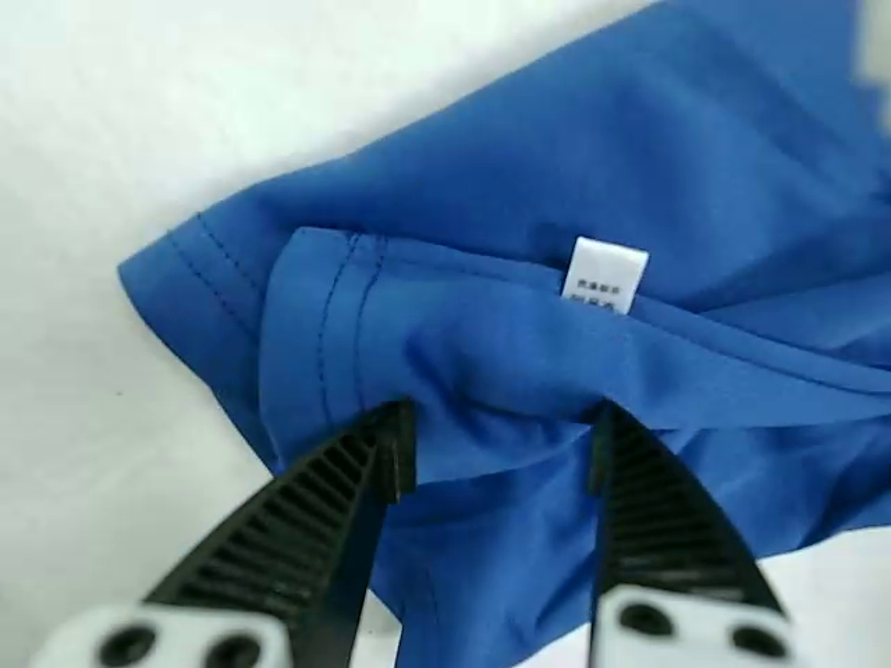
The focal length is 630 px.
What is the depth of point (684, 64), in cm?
12.0
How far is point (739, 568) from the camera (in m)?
0.084
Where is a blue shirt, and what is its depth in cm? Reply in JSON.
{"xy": [724, 167], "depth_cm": 12.8}
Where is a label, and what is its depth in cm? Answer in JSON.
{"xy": [606, 274], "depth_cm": 13.2}
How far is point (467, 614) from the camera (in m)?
0.164
